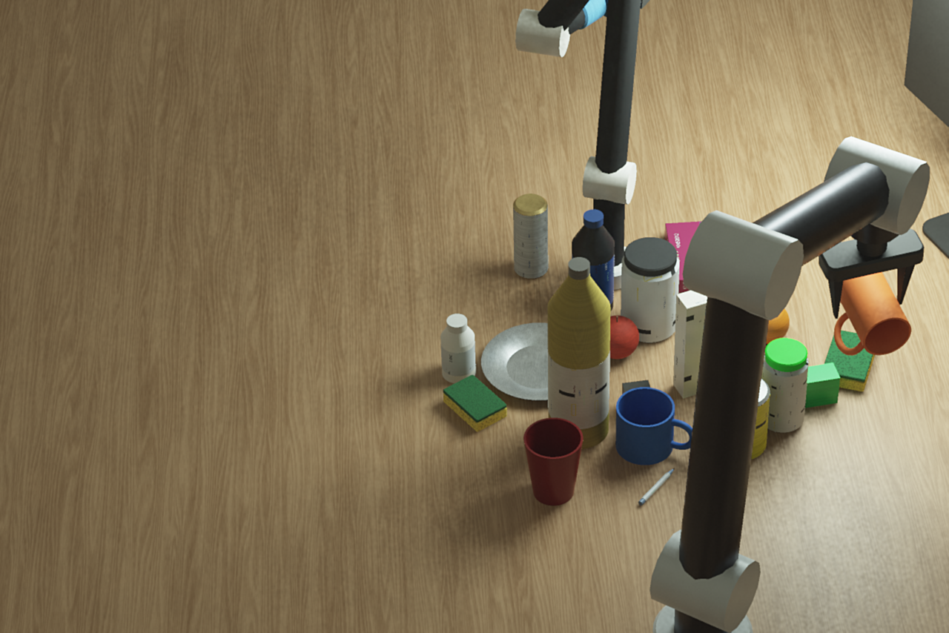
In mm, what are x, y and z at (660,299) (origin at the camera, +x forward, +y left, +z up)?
(3815, -276, 26)

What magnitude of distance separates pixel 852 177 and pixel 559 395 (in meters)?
0.59

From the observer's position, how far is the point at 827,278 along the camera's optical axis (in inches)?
135.78

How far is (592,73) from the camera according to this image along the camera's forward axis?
4407mm

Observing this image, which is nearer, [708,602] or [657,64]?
[708,602]

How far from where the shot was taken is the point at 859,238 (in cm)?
340.2

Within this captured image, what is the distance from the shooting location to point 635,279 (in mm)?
3797

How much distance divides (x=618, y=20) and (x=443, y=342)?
535 mm

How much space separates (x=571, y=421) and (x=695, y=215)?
57.6cm

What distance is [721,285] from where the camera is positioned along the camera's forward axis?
9.890ft

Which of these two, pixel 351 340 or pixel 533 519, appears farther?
pixel 351 340

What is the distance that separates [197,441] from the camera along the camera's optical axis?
12.262 feet

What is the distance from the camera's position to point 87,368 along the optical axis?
12.674 ft

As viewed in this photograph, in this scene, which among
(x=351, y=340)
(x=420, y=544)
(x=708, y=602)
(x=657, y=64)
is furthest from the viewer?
(x=657, y=64)

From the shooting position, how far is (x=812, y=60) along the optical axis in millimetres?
4419

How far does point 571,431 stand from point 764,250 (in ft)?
2.25

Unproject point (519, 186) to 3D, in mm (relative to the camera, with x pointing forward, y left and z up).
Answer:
(4173, -73, 211)
